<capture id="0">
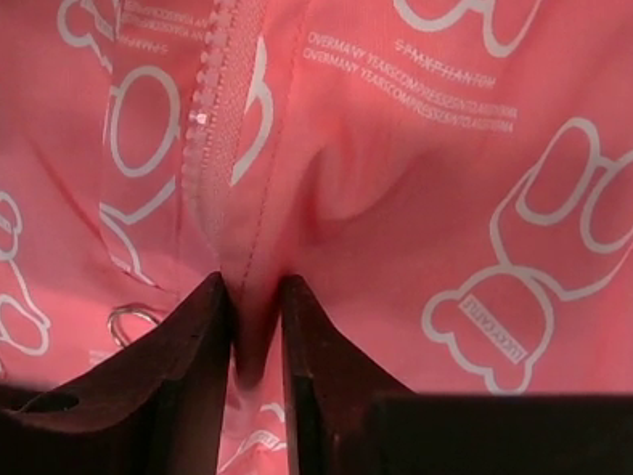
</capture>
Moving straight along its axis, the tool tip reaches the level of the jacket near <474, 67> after 1.0 in.
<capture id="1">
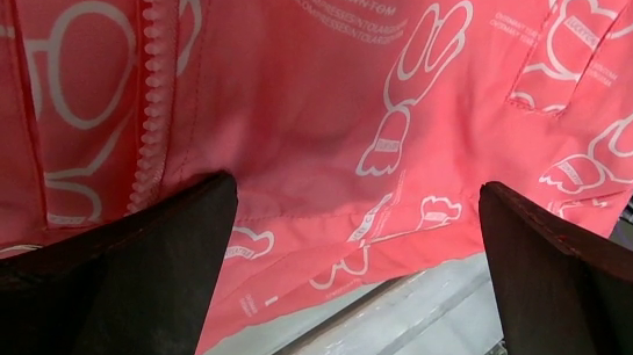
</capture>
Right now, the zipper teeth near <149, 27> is 3.1 in from the gripper tips.
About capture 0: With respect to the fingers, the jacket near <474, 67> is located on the right.
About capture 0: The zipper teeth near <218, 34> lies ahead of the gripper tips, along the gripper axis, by 0.7 in.
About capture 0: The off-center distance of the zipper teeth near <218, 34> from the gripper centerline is 0.2 in to the left.
